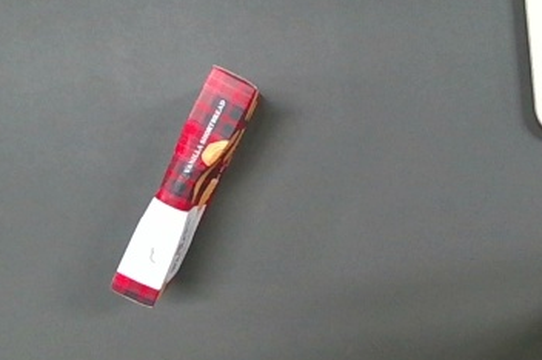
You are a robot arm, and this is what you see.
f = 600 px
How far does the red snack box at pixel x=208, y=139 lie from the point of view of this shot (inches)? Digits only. 19.7
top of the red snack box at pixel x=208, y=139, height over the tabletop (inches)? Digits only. 3.8
